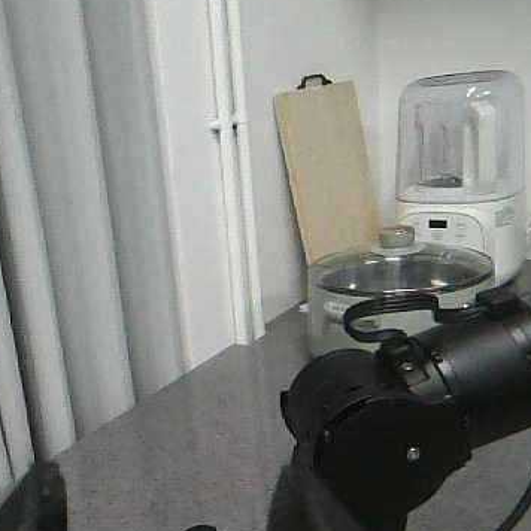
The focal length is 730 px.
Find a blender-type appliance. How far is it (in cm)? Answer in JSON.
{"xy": [461, 197], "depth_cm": 123.5}
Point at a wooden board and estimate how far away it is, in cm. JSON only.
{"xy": [319, 118], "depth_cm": 126.7}
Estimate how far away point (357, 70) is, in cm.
138.8
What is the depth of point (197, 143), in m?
1.057
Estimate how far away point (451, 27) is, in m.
1.366
